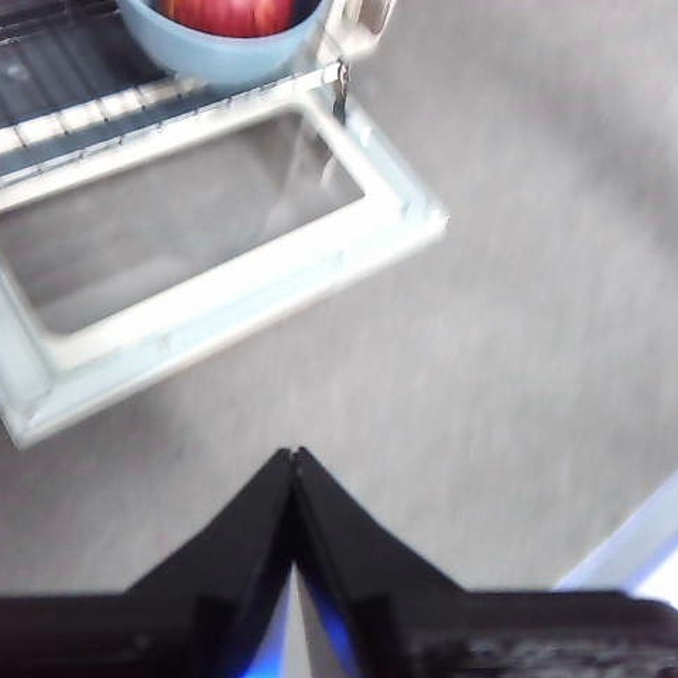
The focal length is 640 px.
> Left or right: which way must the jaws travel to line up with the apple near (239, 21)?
Left.
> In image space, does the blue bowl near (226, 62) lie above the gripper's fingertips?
Yes.
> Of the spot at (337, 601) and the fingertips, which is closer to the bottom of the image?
The spot at (337, 601).
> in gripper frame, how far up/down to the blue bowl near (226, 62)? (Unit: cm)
9.2 centimetres up.
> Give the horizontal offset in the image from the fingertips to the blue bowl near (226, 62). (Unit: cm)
4.1 centimetres left.
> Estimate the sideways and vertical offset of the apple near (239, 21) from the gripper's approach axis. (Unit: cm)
3.4 centimetres left / 11.7 centimetres up.
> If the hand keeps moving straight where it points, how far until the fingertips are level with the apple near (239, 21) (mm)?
344 millimetres.
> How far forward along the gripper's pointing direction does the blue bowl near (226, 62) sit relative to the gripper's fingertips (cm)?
32.5 centimetres.
